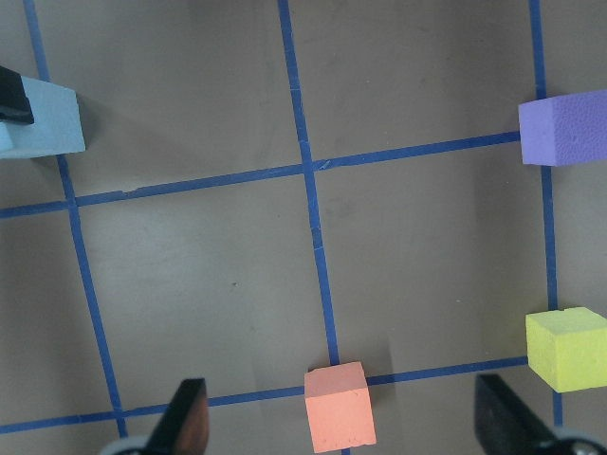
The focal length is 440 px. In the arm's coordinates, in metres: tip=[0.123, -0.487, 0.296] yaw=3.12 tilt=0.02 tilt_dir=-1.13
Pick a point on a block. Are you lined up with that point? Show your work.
Block: pixel (338, 402)
Going straight down, the gripper lands at: (320, 257)
Gap right in the picture ≈ 0.013 m
Gap up in the picture ≈ -0.127 m
Picture right, in the arm's axes = (cos(yaw), sin(yaw)) = (cos(3.12), sin(3.12)) = (-1.000, 0.022)
Picture up, in the arm's axes = (-sin(yaw), cos(yaw)) = (-0.022, -1.000)
Move = gap right × picture right + gap up × picture up = 0.013 × (-1.000, 0.022) + (-0.127) × (-0.022, -1.000) = (-0.010, 0.127) m
New position = tip + move = (0.123, -0.487) + (-0.010, 0.127) = (0.113, -0.360) m
Distance to move = √((-0.010)² + 0.127²) = 0.127 m
Lined up (within 0.02 m)? 0.127 ≥ 0.02, so no
